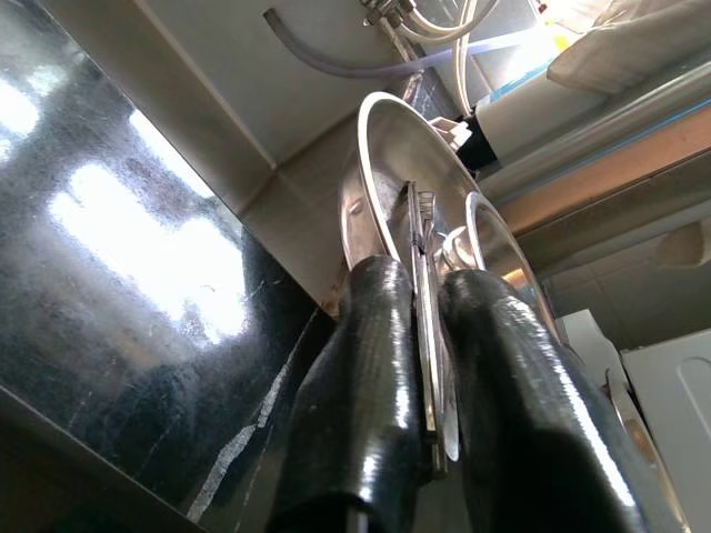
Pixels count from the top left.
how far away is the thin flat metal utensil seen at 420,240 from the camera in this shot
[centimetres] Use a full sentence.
Seen from the camera, the thin flat metal utensil seen at 420,240 lies at a depth of 14.4 centimetres.
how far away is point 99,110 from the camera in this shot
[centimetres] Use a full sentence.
Seen from the camera, point 99,110 lies at a depth of 9.4 centimetres.
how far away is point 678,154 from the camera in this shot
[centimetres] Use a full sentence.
Seen from the camera, point 678,154 lies at a depth of 32.6 centimetres.
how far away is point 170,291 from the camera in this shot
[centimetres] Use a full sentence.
Seen from the camera, point 170,291 lies at a depth of 8.8 centimetres.
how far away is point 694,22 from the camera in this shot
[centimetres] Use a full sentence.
Seen from the camera, point 694,22 lies at a depth of 35.1 centimetres.
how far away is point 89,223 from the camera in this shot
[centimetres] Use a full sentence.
Seen from the camera, point 89,223 lies at a depth of 8.2 centimetres.
